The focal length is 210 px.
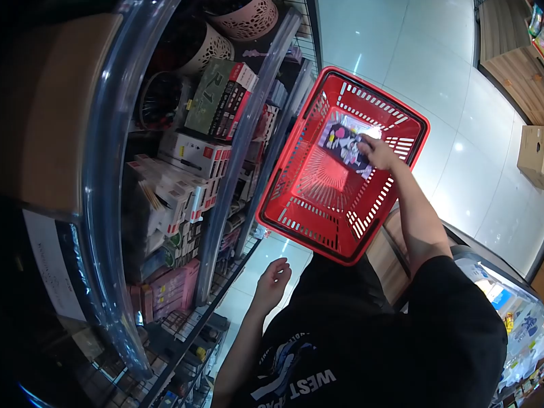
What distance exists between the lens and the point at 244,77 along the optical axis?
1.098 ft

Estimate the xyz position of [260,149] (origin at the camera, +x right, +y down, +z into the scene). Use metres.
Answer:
(-0.043, -0.189, 0.715)

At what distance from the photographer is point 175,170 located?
38.5 cm

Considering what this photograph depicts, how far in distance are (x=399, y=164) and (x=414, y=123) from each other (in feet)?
0.74

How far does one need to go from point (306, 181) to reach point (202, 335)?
55.82 inches

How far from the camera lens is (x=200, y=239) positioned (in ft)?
1.70

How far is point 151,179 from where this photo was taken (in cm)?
32.4

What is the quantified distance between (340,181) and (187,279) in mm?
601

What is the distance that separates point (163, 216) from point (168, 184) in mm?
56

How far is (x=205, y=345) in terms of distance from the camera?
138.0cm

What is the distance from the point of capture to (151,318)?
17.33 inches

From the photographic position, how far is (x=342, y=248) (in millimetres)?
596

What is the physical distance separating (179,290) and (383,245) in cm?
91.5

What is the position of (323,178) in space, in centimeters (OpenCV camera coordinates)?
(19.0, -9.4, 74.9)

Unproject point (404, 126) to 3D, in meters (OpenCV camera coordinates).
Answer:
(0.413, -0.248, 0.529)

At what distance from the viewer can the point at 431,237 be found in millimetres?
291

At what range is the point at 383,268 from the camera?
2.627ft
